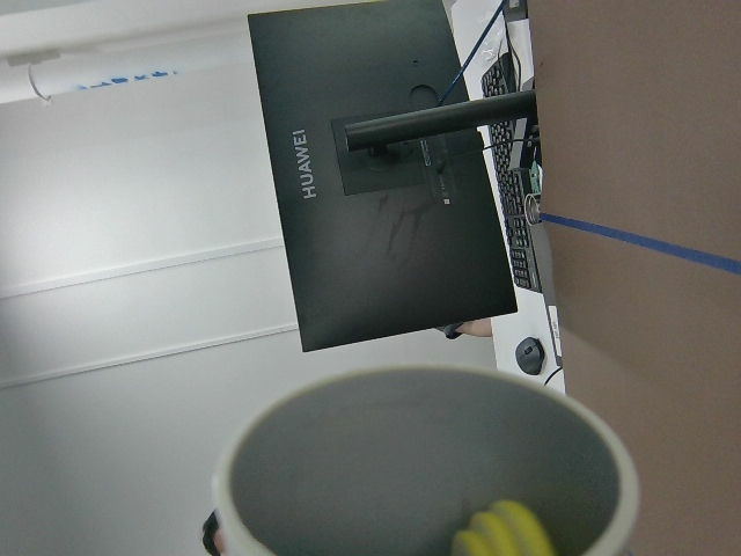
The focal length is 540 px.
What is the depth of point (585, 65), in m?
0.525
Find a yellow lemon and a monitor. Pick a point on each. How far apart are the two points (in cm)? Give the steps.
Yellow lemon: at (501, 534), depth ≈ 15.4 cm
Monitor: at (382, 210), depth ≈ 78.0 cm
Gap in the image plane ≈ 17.2 cm
Depth gap = 78.0 - 15.4 = 62.6 cm
Distance = sqrt(gap in the image plane^2 + depth gap^2) = sqrt(17.2^2 + 62.6^2) = 64.9 cm
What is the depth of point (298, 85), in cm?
81.3
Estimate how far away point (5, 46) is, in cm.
194.4
